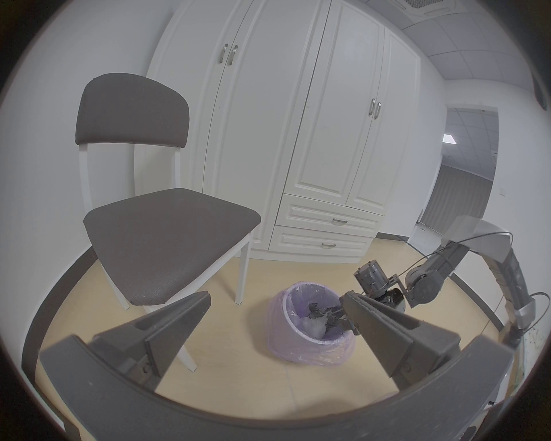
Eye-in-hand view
Okay, the surface at (390, 149) versus the surface at (239, 244): which one's closer to the camera? -> surface at (239, 244)
